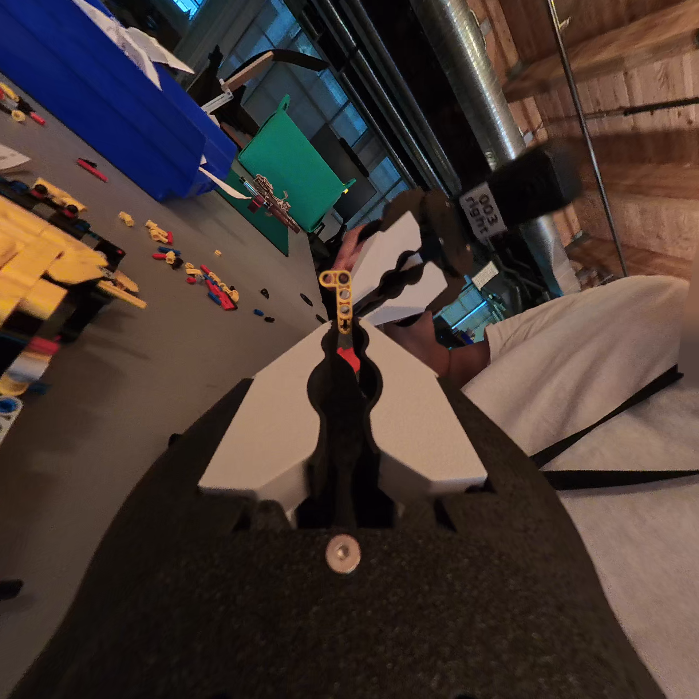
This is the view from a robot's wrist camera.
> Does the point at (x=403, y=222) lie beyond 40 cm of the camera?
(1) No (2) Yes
1
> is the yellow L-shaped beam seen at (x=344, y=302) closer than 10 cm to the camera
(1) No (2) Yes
1
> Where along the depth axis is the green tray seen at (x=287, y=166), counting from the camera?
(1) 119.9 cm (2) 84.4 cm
1
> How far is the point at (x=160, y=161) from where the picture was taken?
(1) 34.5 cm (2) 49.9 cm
1
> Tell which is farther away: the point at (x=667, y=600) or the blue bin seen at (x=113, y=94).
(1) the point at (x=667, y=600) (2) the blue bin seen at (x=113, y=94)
2
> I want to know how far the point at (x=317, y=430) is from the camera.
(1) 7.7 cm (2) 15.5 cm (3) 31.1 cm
1
